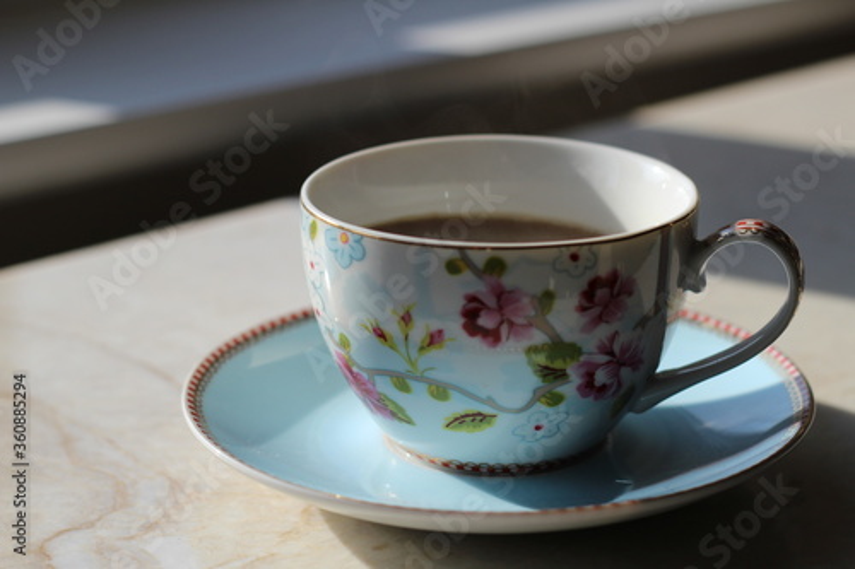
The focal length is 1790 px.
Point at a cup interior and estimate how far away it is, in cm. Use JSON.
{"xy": [500, 183], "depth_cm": 47.8}
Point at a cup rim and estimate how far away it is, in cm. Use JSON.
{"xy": [491, 243], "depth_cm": 40.6}
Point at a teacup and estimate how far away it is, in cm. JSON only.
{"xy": [513, 293], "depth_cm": 40.2}
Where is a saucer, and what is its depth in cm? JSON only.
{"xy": [370, 481], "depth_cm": 42.3}
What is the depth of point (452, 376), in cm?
41.4
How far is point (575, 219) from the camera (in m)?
0.47
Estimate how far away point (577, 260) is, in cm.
40.3
